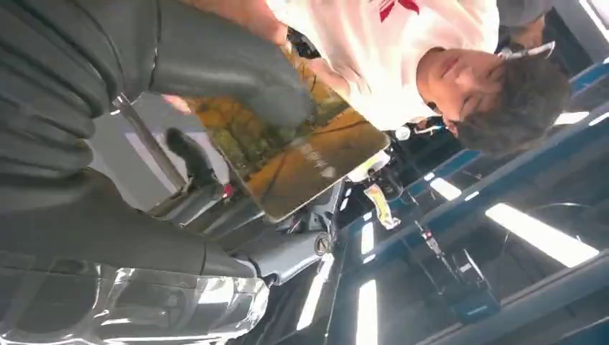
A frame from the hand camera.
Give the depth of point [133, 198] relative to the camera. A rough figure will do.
124 cm

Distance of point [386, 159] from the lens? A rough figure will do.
186 cm

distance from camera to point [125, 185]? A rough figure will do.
124 cm

